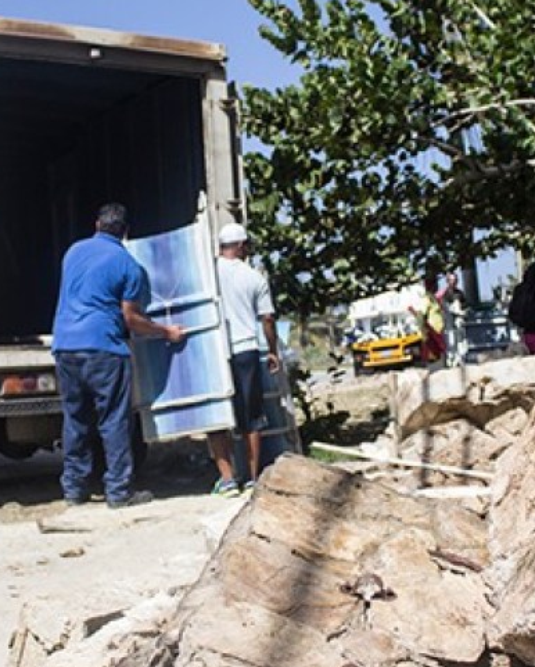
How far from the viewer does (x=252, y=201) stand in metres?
10.3

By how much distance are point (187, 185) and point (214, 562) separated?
5.96 m

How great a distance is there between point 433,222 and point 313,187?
1.18 meters

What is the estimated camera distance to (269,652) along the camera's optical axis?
3080 millimetres

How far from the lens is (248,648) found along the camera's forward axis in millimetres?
3075

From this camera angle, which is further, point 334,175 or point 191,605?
point 334,175

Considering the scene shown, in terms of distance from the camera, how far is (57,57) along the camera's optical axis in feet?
26.7

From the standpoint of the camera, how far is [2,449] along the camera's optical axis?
9890 mm

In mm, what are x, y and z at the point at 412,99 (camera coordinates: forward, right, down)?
(9775, 1152, -1863)

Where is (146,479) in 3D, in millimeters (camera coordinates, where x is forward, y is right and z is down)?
(9805, -963, 1156)

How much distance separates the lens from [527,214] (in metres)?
10.4

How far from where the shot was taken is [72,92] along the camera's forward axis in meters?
9.96

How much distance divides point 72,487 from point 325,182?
11.6 ft

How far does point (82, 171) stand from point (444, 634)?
8029mm

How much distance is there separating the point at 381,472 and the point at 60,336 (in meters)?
2.86

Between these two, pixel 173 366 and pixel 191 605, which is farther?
pixel 173 366

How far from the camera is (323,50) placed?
10.1 meters

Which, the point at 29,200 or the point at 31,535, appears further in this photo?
the point at 29,200

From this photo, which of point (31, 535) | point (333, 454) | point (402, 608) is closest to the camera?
point (402, 608)

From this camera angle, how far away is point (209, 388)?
319 inches

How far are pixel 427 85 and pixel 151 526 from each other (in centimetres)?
447

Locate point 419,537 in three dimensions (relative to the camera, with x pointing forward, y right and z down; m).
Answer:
(3.67, 0.45, 0.61)

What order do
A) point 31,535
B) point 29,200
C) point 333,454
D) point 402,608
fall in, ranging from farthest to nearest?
1. point 29,200
2. point 333,454
3. point 31,535
4. point 402,608
